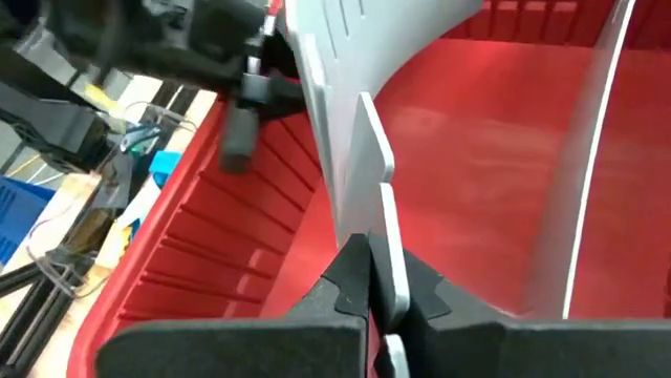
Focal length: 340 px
### What is the distance between the camera and the surface at x=108, y=174?
About 0.546 metres

### How far away does the surface at x=602, y=222 sit from the point where this was shot?
About 0.268 metres

### Which one is more distant from the lens: the surface at x=173, y=232 or the surface at x=534, y=25?
The surface at x=534, y=25

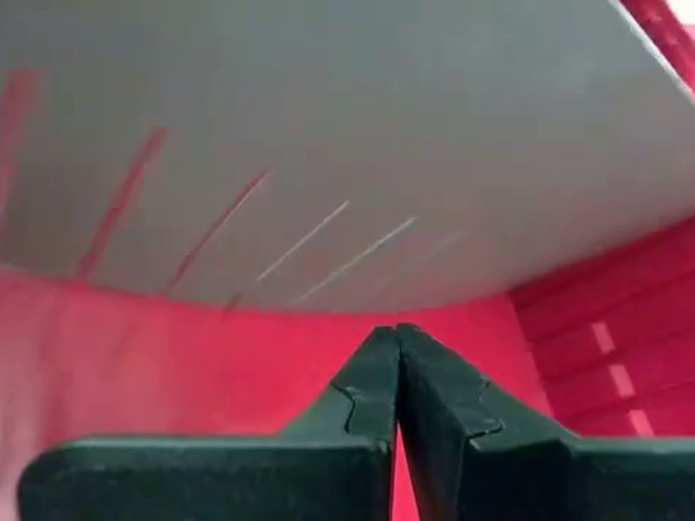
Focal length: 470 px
### What is the distance between the camera and the divider near x=322, y=130?
About 0.148 metres

### How far away does the surface at x=303, y=136 sit from the point where this was shot?
About 0.148 metres

### Which one is more distant from the lens: the surface at x=345, y=397 or the surface at x=204, y=268?
The surface at x=204, y=268

